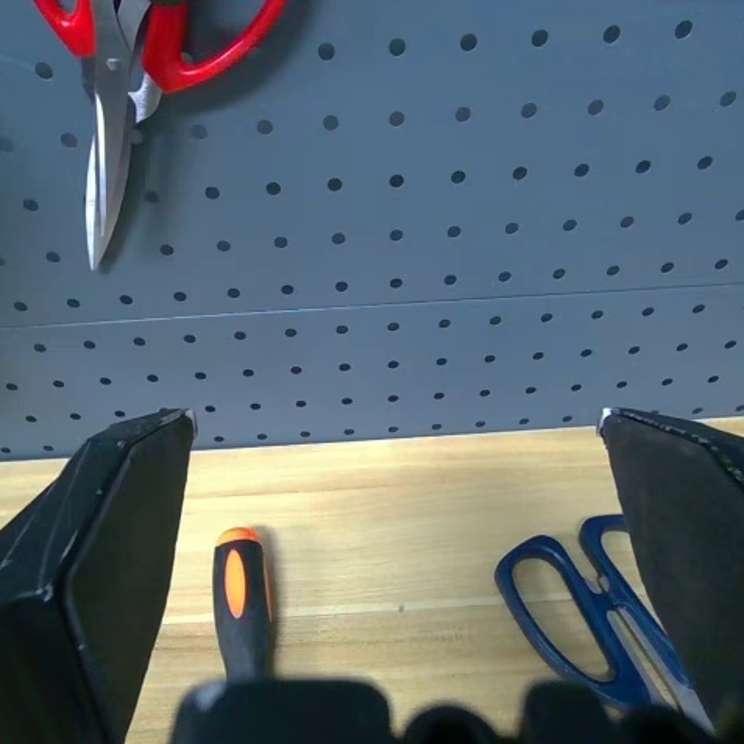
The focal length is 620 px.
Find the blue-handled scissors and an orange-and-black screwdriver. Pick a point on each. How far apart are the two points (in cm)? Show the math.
Blue-handled scissors: pixel (607, 607), depth ~ 26.0 cm
Orange-and-black screwdriver: pixel (244, 607), depth ~ 25.4 cm
Gap across the image ~ 15.4 cm
Depth gap = 26.0 - 25.4 = 0.6 cm
Distance = sqrt(gap across the image**2 + depth gap**2) = sqrt(15.4**2 + 0.6**2) = 15.4 cm
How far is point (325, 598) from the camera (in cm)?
27.5
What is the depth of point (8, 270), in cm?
25.9
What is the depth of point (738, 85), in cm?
21.4
